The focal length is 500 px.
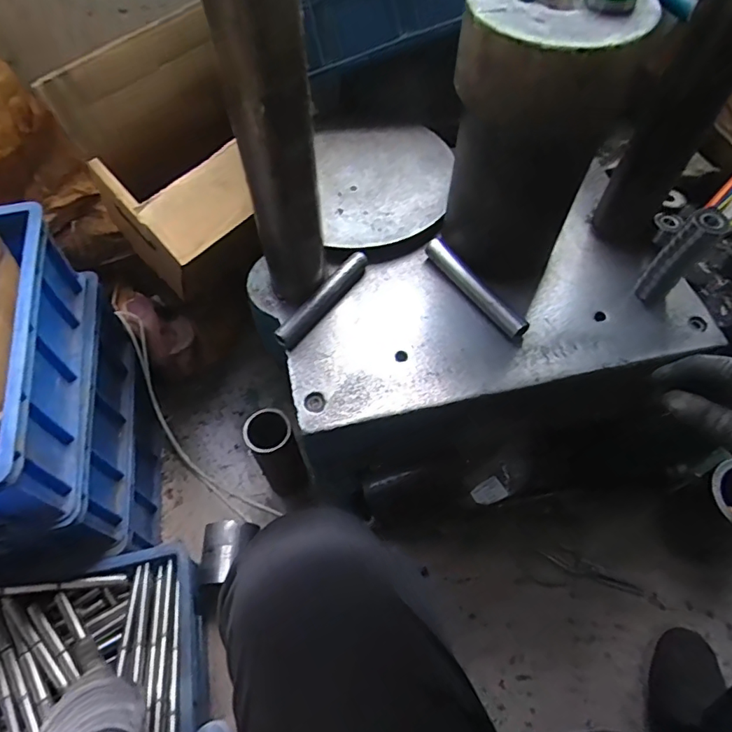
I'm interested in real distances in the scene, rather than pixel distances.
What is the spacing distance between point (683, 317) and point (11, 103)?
987 millimetres

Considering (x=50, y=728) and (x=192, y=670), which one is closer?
(x=50, y=728)

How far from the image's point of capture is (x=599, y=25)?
37.7 centimetres

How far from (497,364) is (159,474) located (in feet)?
2.290

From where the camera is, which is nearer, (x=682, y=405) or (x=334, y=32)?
(x=682, y=405)

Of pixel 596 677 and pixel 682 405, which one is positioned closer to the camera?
pixel 682 405

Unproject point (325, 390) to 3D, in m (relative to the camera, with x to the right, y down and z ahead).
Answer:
(-0.040, 0.025, 0.503)

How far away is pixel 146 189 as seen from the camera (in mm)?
704

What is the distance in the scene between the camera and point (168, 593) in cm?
69.7

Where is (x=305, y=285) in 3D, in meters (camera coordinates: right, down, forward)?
(-0.065, -0.087, 0.541)

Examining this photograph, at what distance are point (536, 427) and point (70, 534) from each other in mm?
702

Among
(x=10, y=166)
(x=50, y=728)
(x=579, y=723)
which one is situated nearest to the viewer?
(x=50, y=728)

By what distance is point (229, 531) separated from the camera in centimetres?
78.8

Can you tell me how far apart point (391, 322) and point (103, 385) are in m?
0.488

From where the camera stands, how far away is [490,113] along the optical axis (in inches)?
16.79

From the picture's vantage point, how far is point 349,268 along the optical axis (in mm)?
560

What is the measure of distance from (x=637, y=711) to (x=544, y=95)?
0.829 metres

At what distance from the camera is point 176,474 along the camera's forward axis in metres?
0.934

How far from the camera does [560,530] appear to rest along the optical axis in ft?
2.843

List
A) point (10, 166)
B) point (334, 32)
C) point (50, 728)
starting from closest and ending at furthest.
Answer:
1. point (50, 728)
2. point (334, 32)
3. point (10, 166)

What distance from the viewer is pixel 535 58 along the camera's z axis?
1.208 ft

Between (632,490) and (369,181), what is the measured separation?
69.3cm

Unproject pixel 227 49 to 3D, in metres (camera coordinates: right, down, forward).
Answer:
(-0.095, -0.217, 0.343)
